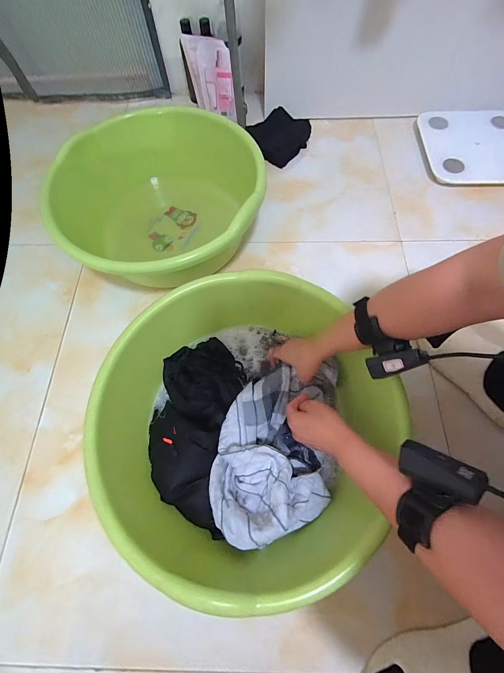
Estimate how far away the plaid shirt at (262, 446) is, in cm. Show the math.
Endpoints: (272, 368), (272, 543)
Real size: about 29.0 cm
Size in the image = 543 - 368 = 175 px
Focal length: about 280 px
Distance = focal length * real size / size in the image = 280 * 29.0 / 175 = 46.4 cm
